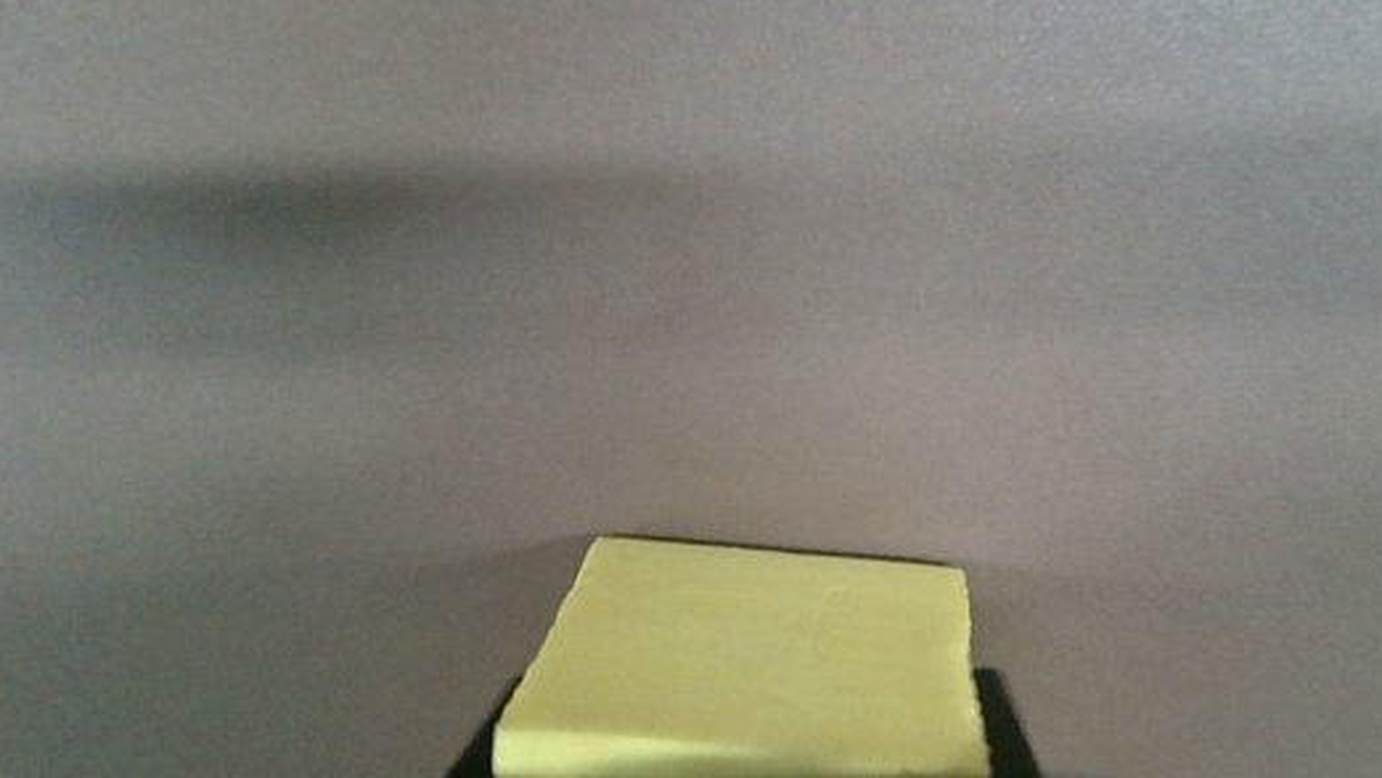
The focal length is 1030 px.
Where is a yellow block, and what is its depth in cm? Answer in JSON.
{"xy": [742, 763], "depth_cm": 11.8}
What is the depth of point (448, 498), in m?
0.173
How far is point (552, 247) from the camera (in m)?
0.162
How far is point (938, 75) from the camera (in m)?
0.155
